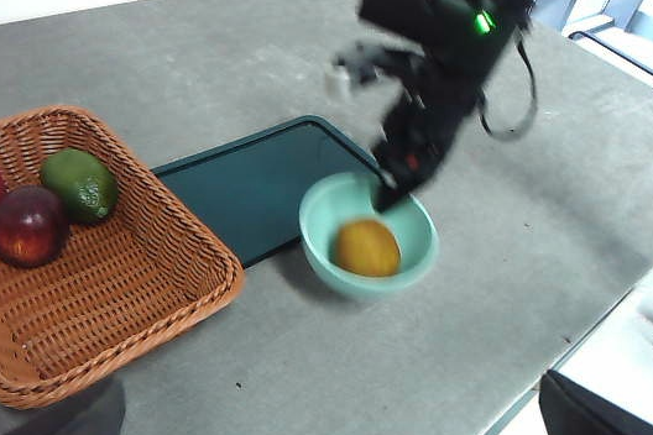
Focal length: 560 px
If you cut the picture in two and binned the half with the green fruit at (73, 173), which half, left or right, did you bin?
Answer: left
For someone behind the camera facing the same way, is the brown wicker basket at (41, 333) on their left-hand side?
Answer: yes
